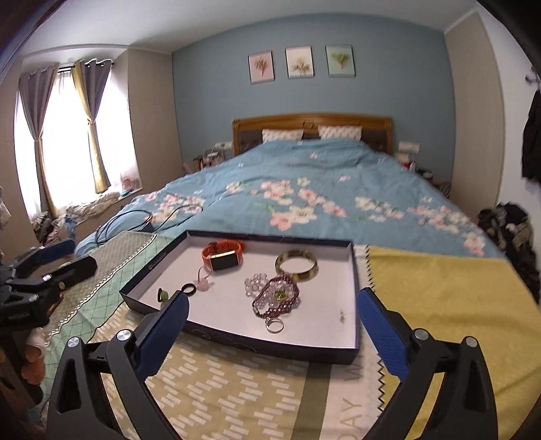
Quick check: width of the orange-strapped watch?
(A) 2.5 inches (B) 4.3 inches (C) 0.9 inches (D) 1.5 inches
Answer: (A)
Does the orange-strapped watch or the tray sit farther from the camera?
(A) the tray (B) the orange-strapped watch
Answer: (B)
